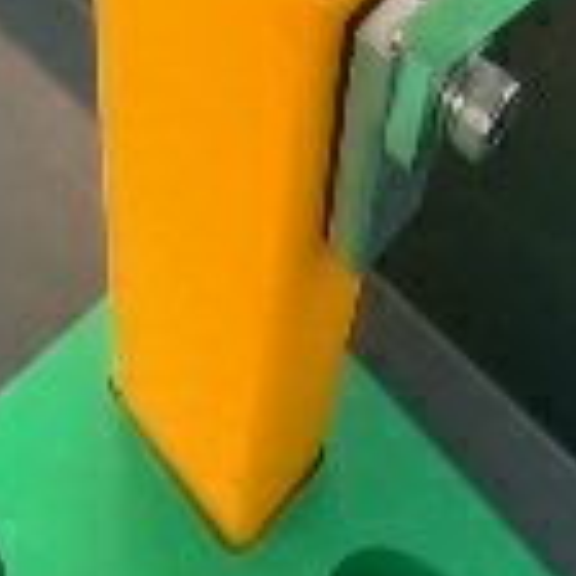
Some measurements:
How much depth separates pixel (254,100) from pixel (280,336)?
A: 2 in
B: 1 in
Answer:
B: 1 in
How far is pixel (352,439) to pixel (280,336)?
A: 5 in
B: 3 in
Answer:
B: 3 in
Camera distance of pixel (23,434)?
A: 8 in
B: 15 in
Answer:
A: 8 in
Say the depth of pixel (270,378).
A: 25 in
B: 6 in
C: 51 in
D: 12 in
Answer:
B: 6 in
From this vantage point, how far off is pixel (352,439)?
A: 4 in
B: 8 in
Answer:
B: 8 in
